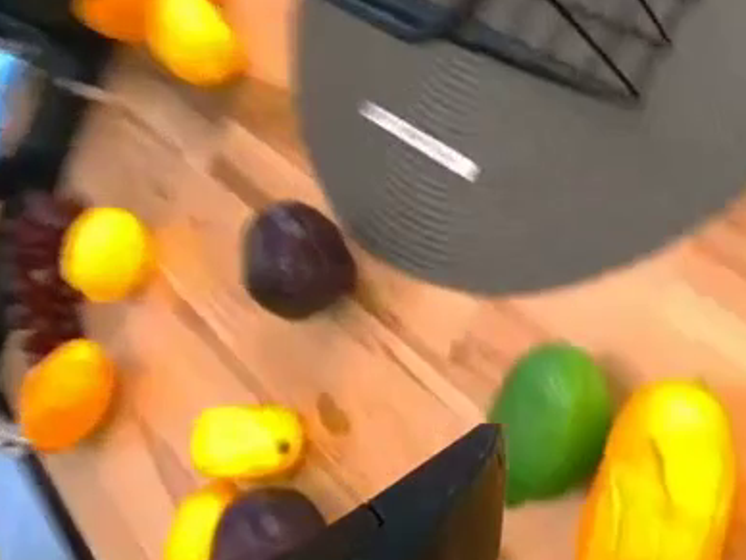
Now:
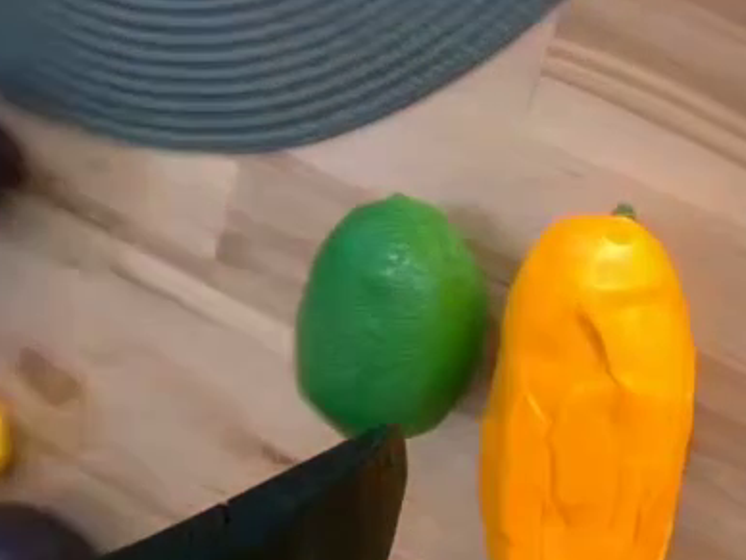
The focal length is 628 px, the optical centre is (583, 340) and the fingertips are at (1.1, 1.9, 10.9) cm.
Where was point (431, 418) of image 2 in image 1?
[555, 488]
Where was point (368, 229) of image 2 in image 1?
[540, 361]
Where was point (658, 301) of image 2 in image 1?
[704, 445]
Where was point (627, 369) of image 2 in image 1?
[675, 487]
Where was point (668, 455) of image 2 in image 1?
[693, 551]
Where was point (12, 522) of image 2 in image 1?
[292, 503]
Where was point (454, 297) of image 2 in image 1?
[585, 414]
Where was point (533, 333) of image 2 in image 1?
[624, 449]
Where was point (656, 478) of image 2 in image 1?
out of view
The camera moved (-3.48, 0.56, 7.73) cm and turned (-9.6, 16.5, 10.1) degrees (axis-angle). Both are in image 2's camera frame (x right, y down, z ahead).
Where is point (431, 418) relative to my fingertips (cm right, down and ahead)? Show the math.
Match in image 1: (555, 488)
Lens distortion: small
Without the rotation = (555, 488) rotated by (9.6, -16.5, -10.1) degrees = (388, 404)
Disparity in x = 388 − 431 = -43 px
Pixels from centre = 388 − 583 = -195 px
Depth = (focal length × move right − pixels from centre × move ahead) / disparity = (628 × (-3.48) − (-195) × 7.73) / (-43) = (-2185.44 − (-1507.35)) / (-43) = -678.09 / (-43) = 15.8 cm
Right of the camera = (x − centre x) × depth / focal length = (431 − 583) × 15.8 / 628 = -3.8 cm
Down from the camera = (y − centre y) × depth / focal length = (418 − 340) × 15.8 / 628 = 2.0 cm
From the fingertips = (right, down, depth) − fingertips = (-3.8, 2.0, 15.8) − (1.1, 1.9, 10.9) = (-4.9, 0.1, 4.9) cm
Would the fingertips close on that exact spot? no
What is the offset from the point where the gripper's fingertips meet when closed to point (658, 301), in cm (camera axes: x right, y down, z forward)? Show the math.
Match in image 1: (704, 445)
Lens distortion: small
Without the rotation = (704, 445) rotated by (9.6, -16.5, -10.1) degrees = (529, 331)
Disparity in x = 529 − 658 = -129 px
Pixels from centre = 529 − 583 = -54 px
Depth = (focal length × move right − pixels from centre × move ahead) / disparity = (628 × (-3.48) − (-54) × 7.73) / (-129) = (-2185.44 − (-417.42)) / (-129) = -1768.02 / (-129) = 13.7 cm
Right of the camera = (x − centre x) × depth / focal length = (658 − 583) × 13.7 / 628 = 1.6 cm
Down from the camera = (y − centre y) × depth / focal length = (301 − 340) × 13.7 / 628 = -0.9 cm
From the fingertips = (right, down, depth) − fingertips = (1.6, -0.9, 13.7) − (1.1, 1.9, 10.9) = (0.5, -2.8, 2.8) cm
Would the fingertips close on that exact spot? no
